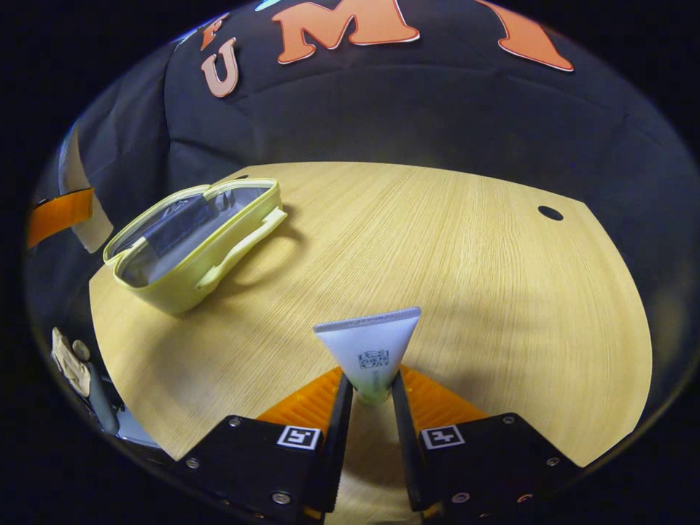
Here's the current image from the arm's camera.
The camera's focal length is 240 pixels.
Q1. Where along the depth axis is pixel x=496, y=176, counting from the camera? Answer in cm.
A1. approximately 42.6 cm

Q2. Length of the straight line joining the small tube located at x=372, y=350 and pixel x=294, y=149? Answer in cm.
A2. approximately 69.4 cm

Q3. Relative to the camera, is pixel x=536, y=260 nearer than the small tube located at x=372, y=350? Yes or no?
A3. no

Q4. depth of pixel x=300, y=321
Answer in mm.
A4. approximately 222 mm

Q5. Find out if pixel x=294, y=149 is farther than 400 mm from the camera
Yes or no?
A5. yes

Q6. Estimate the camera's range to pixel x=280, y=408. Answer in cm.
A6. approximately 8.5 cm

